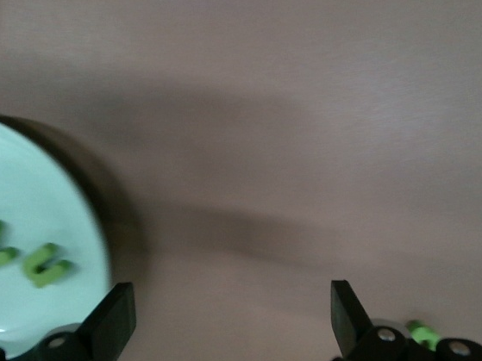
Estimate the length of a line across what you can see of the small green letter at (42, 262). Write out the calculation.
Real size ~ 2.3 cm
Edges: (35, 252), (56, 280)
Apparent size = sqrt((56 - 35)**2 + (280 - 252)**2) = 35 px
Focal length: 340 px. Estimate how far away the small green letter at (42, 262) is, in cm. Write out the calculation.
Depth = focal length * real size / apparent size = 340 * 2.3 / 35 = 22.3 cm
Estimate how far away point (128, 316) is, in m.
0.141
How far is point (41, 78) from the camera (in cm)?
20.7
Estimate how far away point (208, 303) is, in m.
0.230
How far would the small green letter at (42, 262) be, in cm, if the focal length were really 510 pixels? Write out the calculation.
Depth = focal length * real size / apparent size = 510 * 2.3 / 35 = 33.5 cm
